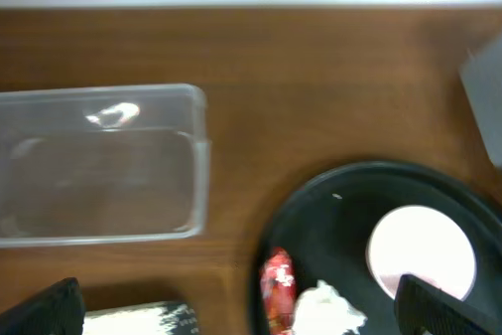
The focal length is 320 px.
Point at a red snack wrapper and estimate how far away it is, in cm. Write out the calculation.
Location: (277, 274)
Endpoints: (263, 297), (295, 292)
Apparent size = √((295 - 263)² + (297 - 292)²) = 32 px
Actual size ≈ 4.0 cm
Depth = focal length × actual size / apparent size = 320 × 4.0 / 32 = 40.0 cm
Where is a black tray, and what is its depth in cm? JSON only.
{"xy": [321, 225], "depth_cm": 43.6}
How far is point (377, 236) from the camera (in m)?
0.39
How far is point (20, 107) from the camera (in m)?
0.42
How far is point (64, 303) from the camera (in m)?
0.09
